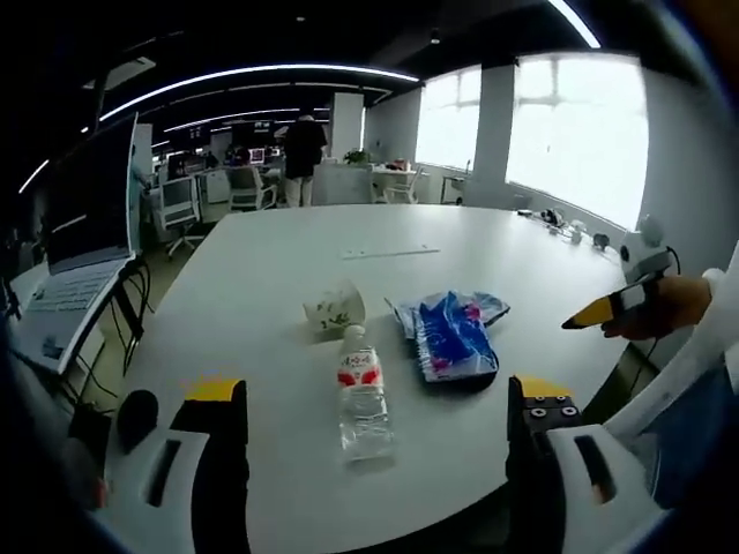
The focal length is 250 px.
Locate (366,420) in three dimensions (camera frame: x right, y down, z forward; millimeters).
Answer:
(-11, 141, 205)

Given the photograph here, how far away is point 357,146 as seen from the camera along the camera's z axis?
17.556 ft

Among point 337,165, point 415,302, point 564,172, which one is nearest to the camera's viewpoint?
point 415,302

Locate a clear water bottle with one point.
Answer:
(364, 398)

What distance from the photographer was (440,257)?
0.67 metres

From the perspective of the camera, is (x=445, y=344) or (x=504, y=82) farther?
(x=504, y=82)

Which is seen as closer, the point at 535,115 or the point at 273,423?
the point at 273,423

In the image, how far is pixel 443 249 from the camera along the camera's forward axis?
725 millimetres

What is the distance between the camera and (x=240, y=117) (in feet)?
14.25

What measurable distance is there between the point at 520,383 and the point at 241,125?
148.73 inches

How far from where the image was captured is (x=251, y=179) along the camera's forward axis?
2357 millimetres

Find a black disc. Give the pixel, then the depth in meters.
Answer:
(477,383), 0.297 meters

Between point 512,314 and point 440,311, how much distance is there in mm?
208

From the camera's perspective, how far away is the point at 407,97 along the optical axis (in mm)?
4232

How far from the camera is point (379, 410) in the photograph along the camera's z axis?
213mm

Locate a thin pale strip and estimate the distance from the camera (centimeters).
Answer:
(390, 252), 67.6 centimeters

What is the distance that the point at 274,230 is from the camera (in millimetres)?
793

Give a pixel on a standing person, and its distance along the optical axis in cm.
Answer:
[304,146], 237.7 cm

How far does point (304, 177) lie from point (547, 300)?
2721 mm

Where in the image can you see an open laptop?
(81,266)

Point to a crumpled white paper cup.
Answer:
[335, 308]

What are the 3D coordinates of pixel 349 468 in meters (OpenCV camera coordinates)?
(-0.029, 0.197, 0.190)

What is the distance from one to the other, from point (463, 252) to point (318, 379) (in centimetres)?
58.8
